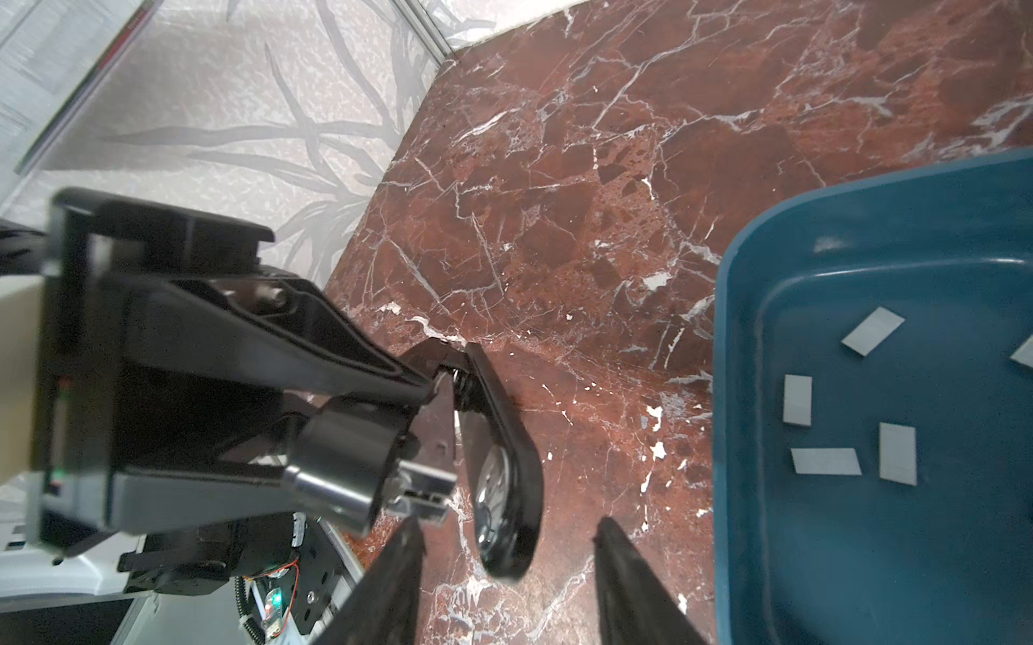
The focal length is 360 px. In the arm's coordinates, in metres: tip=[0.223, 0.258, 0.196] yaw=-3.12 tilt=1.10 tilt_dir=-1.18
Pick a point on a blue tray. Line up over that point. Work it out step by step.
Blue tray: at (737, 446)
Spot straight below the gripper: (505, 532)
Gap right in the picture ≈ 0.052 m
Gap up in the picture ≈ 0.039 m
Picture right, in the arm's axes = (cos(yaw), sin(yaw)) = (cos(-3.12), sin(-3.12)) = (-1.000, -0.022)
Picture up, in the arm's axes = (-sin(yaw), cos(yaw)) = (0.022, -1.000)
Move = gap right × picture right + gap up × picture up = 0.052 × (-1.000, -0.022) + 0.039 × (0.022, -1.000) = (-0.051, -0.040) m
Target = tip + move = (0.223, 0.258) + (-0.051, -0.040) = (0.172, 0.218) m
Distance to move = √((-0.051)² + (-0.040)²) = 0.065 m
Lined up before the move (within 0.02 m)? 0.065 ≥ 0.02, so no
